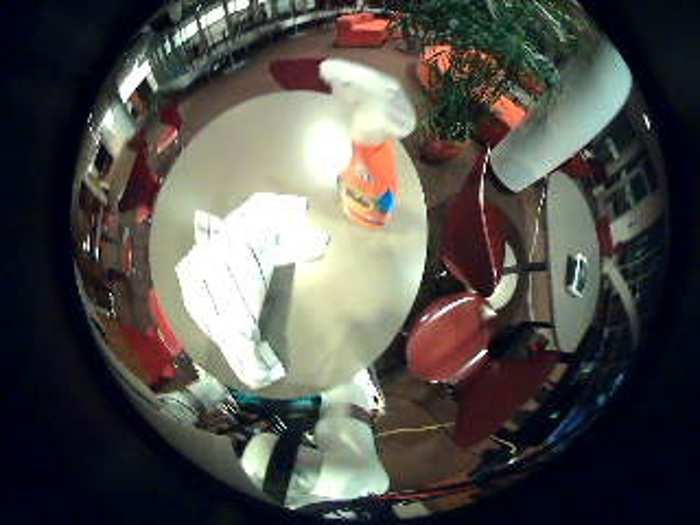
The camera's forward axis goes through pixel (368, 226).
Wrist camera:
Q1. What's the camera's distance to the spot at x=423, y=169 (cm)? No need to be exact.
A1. 151

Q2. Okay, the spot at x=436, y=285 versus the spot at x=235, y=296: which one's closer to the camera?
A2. spot at x=235, y=296

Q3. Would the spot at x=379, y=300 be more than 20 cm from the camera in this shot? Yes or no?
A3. Yes

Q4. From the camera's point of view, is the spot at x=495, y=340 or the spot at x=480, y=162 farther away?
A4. spot at x=495, y=340

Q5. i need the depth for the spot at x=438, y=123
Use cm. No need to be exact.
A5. 110

